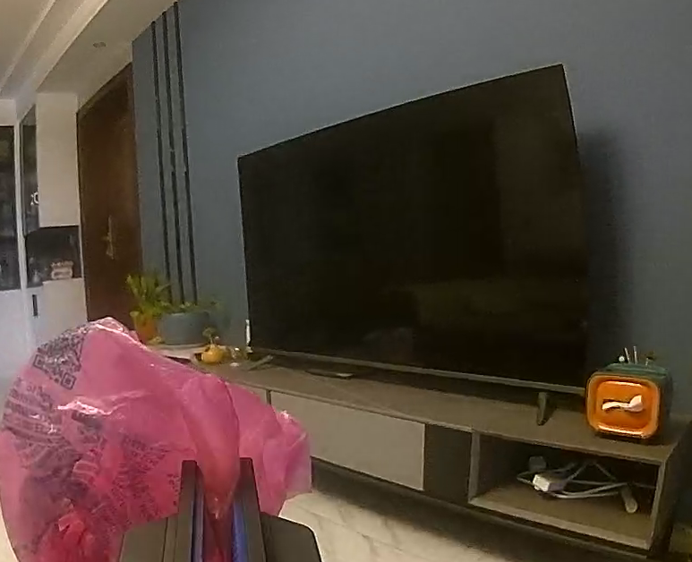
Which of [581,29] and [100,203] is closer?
[581,29]

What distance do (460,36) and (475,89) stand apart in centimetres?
32.5

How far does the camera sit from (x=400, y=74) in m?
1.881

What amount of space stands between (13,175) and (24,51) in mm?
1321

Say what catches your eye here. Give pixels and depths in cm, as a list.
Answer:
- crumpled pink plastic bag (112,441): 12.8 cm
- low cabinet (479,450): 129.4 cm

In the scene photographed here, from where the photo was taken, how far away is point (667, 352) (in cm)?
131.0

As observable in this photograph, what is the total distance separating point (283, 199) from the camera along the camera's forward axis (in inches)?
83.59

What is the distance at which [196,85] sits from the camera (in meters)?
2.833

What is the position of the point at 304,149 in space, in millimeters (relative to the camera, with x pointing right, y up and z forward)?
(-139, 487, 2024)

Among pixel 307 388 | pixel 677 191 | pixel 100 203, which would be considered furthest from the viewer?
pixel 100 203

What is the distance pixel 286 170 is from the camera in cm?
210.6

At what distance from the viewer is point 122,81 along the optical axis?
3.560m

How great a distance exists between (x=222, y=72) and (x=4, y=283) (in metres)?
3.069

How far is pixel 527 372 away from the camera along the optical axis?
4.745ft

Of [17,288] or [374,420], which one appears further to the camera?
[17,288]

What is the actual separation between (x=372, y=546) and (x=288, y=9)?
2128 millimetres

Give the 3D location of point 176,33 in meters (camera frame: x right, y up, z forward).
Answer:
(-0.921, 1.500, 2.964)

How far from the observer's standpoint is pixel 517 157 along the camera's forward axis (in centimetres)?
143.0
